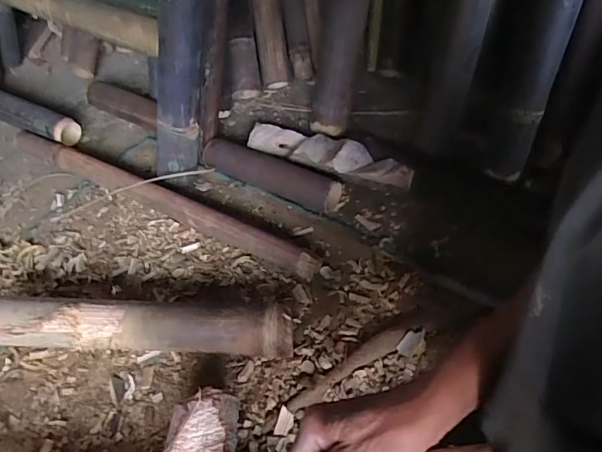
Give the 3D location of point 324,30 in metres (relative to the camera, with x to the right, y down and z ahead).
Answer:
(0.040, -0.334, 0.762)

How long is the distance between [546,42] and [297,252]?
18.78 inches

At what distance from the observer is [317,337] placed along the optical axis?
0.584 metres

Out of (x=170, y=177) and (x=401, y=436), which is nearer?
(x=401, y=436)

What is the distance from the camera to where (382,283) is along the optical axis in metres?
0.628

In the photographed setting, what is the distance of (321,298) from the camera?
0.617m

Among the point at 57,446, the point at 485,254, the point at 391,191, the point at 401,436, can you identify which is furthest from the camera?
the point at 391,191

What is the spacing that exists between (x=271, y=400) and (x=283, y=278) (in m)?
0.174

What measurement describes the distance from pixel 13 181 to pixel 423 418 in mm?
821

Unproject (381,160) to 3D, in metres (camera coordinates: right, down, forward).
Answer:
(0.139, -0.115, 0.780)

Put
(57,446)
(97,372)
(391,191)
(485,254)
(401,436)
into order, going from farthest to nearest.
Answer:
(391,191)
(485,254)
(97,372)
(57,446)
(401,436)

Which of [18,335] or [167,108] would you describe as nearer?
[18,335]

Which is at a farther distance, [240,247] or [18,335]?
[240,247]

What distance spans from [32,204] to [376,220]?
59.9 centimetres

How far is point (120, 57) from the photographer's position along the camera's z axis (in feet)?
3.443

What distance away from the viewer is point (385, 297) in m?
0.616

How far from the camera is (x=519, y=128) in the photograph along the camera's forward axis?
2.295 feet

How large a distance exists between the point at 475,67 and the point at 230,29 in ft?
1.496

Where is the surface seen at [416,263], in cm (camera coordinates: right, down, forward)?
(16.6, 5.4, 64.8)

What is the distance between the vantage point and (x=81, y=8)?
714 millimetres

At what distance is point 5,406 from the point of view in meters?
0.539

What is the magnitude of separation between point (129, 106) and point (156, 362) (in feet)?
1.685

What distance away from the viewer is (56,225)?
28.81 inches
